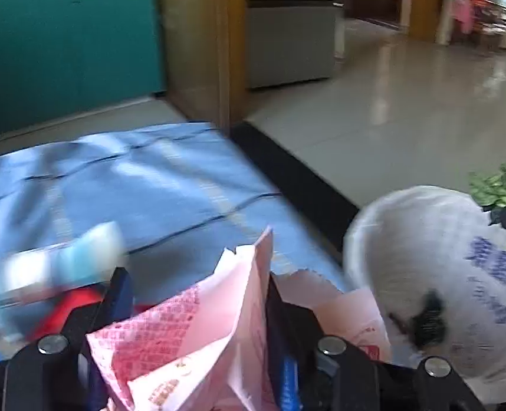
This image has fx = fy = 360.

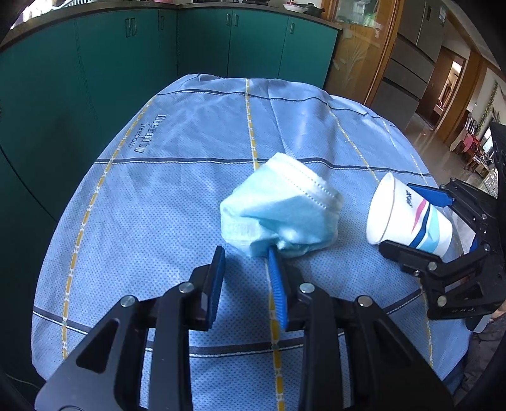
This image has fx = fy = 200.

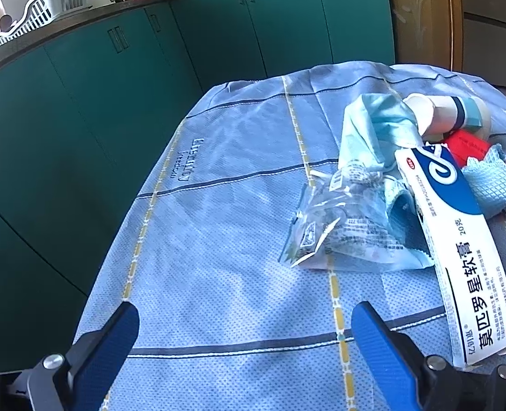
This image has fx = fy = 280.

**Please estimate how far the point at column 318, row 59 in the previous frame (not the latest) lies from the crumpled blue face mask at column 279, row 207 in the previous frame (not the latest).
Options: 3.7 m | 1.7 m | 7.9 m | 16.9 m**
1.7 m

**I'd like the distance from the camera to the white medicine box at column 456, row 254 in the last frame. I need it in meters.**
0.1 m

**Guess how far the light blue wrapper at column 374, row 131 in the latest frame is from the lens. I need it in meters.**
0.2 m

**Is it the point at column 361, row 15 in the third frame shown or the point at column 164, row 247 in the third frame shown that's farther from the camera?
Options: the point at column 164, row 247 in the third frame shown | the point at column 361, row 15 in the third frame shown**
the point at column 361, row 15 in the third frame shown

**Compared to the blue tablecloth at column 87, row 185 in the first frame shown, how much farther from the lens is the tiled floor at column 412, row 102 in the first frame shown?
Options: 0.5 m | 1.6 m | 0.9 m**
1.6 m

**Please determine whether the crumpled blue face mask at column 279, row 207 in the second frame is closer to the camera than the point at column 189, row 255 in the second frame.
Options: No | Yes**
Yes

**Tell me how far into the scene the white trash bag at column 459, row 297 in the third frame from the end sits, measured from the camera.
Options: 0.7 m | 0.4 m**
0.4 m

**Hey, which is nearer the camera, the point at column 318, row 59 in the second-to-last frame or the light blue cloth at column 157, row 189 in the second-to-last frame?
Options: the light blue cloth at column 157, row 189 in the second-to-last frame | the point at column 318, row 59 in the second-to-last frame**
the light blue cloth at column 157, row 189 in the second-to-last frame

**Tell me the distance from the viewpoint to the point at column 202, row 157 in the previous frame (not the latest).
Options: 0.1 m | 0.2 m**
0.2 m

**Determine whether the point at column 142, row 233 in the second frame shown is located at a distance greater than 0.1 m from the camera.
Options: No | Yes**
Yes

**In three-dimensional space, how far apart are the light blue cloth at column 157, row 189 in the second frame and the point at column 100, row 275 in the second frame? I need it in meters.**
0.1 m

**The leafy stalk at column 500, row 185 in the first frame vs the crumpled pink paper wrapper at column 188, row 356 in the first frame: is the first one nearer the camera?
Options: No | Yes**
No

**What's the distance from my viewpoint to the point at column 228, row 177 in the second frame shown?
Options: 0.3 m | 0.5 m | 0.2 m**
0.2 m

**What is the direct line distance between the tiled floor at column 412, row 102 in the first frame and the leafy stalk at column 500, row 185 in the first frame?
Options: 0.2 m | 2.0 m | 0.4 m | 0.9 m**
2.0 m

